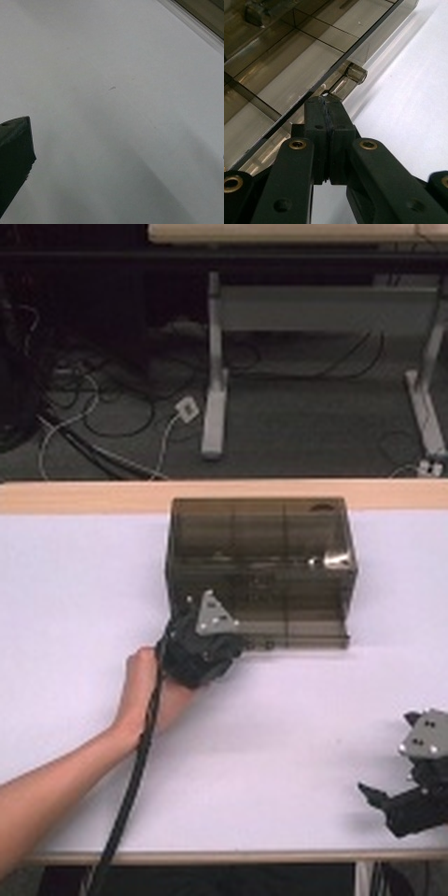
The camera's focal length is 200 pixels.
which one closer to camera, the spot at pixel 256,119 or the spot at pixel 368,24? the spot at pixel 256,119
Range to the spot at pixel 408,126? ~12.7 cm
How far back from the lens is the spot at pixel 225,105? ~12.7 cm
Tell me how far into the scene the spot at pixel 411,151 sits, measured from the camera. ~12.0 cm
